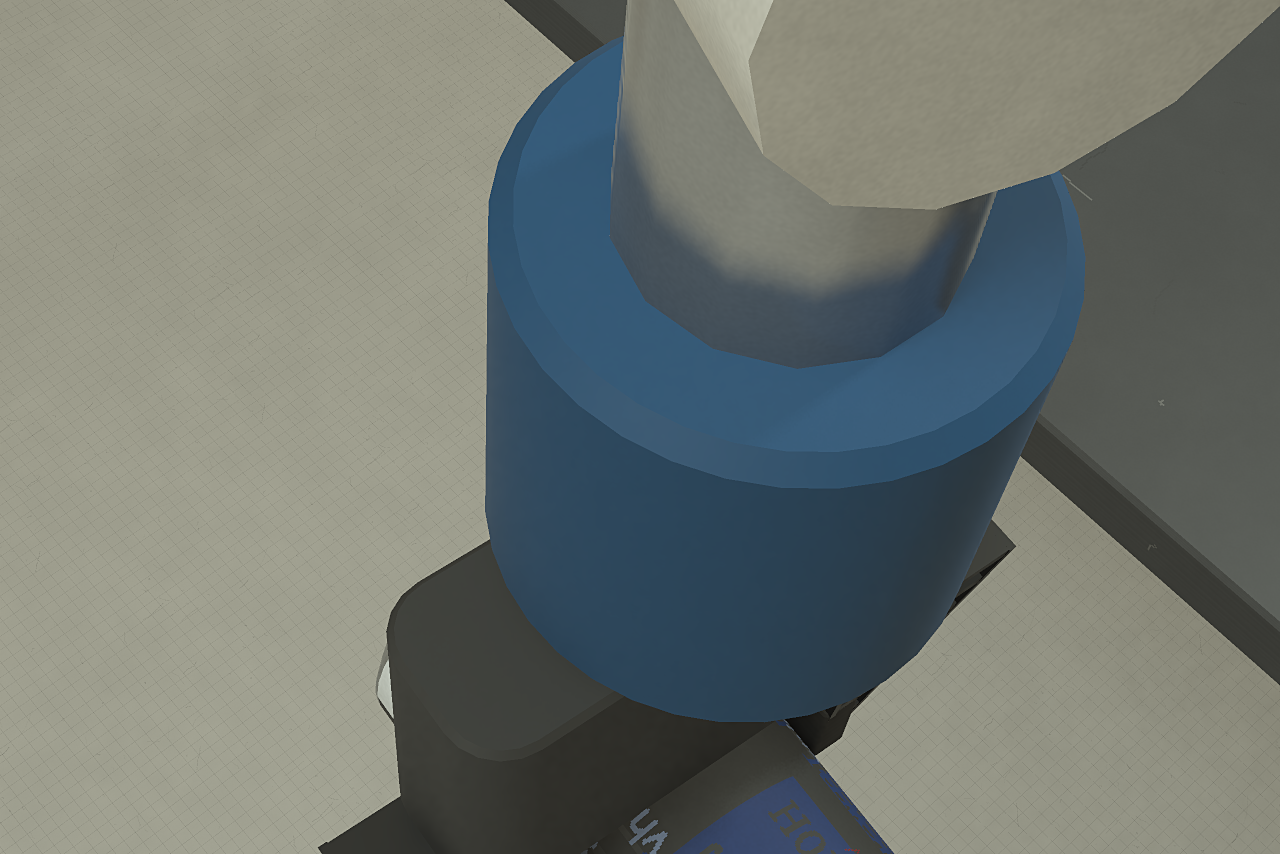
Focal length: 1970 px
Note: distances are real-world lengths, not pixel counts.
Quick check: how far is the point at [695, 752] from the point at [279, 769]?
approx. 127.4cm
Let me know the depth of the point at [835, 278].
approx. 21.2cm
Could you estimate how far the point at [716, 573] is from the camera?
approx. 24.1cm
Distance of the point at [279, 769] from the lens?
approx. 155.0cm
